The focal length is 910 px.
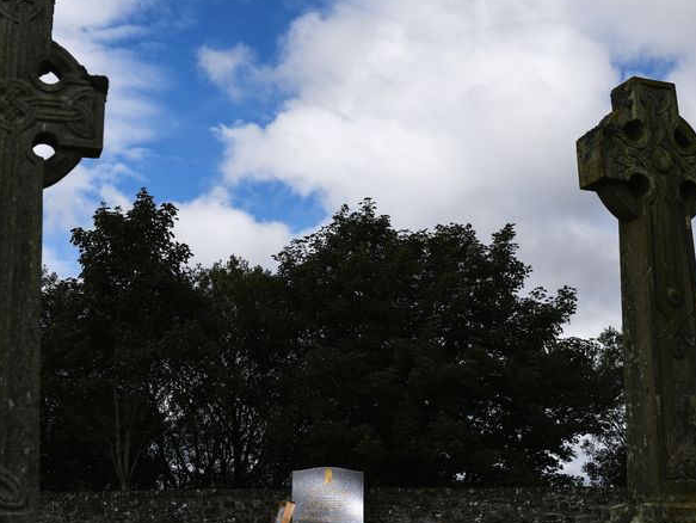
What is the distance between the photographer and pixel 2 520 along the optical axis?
222 inches

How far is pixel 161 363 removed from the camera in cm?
3044

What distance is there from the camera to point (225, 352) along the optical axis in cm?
3398

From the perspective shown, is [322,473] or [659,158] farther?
[322,473]

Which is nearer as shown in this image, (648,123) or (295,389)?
(648,123)

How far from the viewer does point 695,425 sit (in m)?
7.12

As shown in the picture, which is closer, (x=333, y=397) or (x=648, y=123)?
(x=648, y=123)

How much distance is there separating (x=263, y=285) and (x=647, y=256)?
28334mm

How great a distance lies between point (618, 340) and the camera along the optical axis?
45.0 metres

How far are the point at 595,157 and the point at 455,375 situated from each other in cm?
2172

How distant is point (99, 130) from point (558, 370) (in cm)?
2593

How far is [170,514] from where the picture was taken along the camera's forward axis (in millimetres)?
22925

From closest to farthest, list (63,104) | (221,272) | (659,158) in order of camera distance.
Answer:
(63,104) < (659,158) < (221,272)

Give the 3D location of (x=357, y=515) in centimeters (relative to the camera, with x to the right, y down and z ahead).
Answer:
(22, 599, 2160)

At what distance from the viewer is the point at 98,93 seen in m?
6.68

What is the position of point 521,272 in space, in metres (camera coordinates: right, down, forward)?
(6.30, 0.41, 33.26)

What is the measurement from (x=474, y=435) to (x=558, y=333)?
6092 mm

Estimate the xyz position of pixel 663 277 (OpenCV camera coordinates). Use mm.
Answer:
(2556, 130, 7440)

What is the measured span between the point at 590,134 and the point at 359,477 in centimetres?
1560

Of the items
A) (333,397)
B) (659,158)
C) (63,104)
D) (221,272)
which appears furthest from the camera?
(221,272)

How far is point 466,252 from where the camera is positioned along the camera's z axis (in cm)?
3371

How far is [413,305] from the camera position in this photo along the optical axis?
107 ft

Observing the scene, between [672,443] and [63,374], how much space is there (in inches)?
1021
